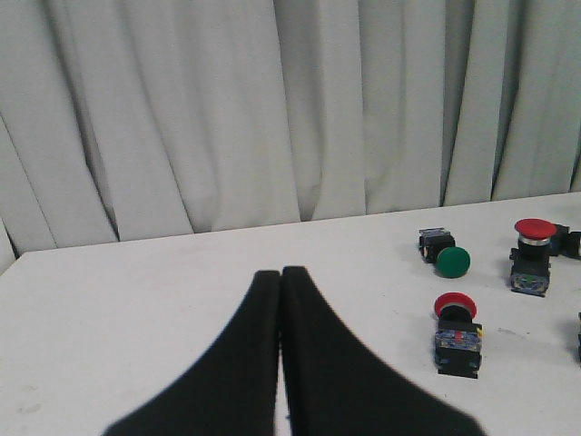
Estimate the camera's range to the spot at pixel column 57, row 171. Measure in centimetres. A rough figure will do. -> 63 centimetres
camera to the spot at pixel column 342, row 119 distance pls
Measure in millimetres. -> 613 millimetres
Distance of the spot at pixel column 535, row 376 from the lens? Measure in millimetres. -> 375 millimetres
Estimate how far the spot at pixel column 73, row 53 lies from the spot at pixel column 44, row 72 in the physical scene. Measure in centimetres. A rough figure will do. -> 4 centimetres
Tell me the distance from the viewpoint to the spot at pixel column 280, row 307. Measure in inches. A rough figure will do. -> 4 inches
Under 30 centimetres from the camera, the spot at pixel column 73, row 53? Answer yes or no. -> no
